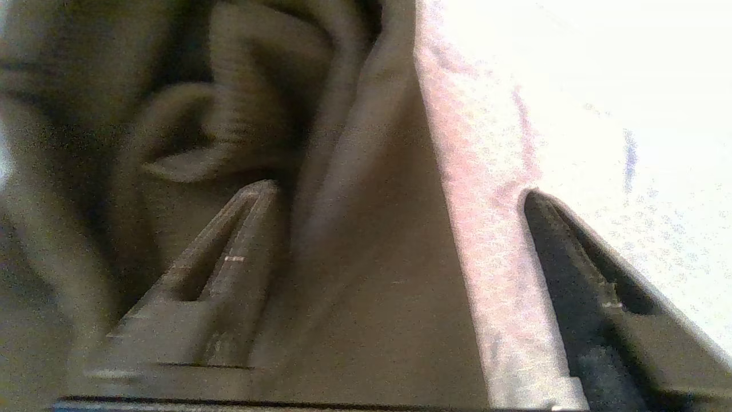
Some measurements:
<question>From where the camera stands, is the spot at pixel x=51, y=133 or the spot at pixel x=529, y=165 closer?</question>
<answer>the spot at pixel x=51, y=133</answer>
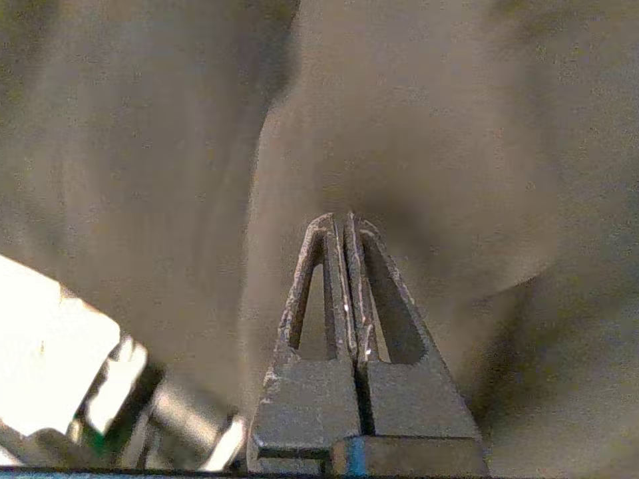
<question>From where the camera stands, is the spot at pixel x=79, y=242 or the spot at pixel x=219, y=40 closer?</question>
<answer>the spot at pixel x=219, y=40</answer>
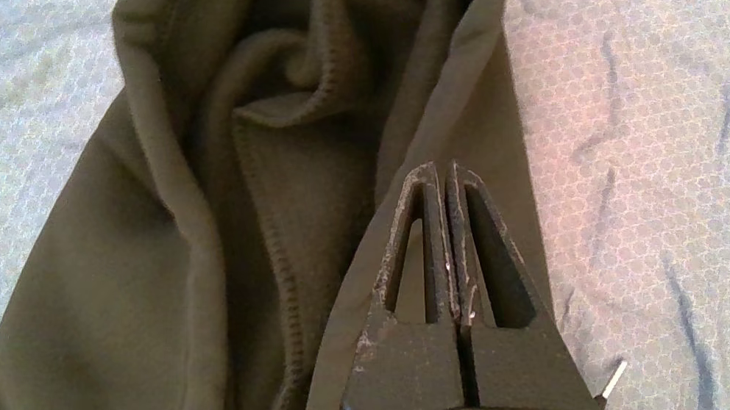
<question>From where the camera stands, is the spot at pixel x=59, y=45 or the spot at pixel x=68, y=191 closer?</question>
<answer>the spot at pixel x=68, y=191</answer>
